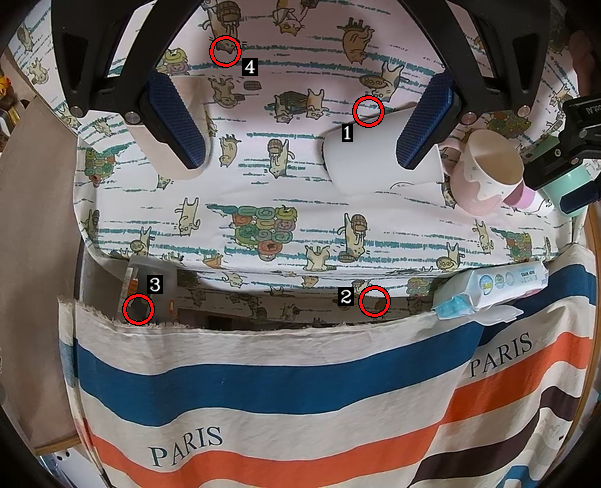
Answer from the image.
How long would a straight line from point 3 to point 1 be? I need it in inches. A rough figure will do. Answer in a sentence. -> A straight line from point 3 to point 1 would be 13 inches long.
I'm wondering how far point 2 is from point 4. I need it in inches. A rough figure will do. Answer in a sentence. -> A straight line from point 4 to point 2 would be 16 inches long.
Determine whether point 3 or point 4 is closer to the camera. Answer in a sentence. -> Between point 4 and point 3, the nearer to the camera turns out to be point 4.
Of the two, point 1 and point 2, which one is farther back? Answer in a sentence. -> Between point 1 and point 2, the more distant from the lens is point 2.
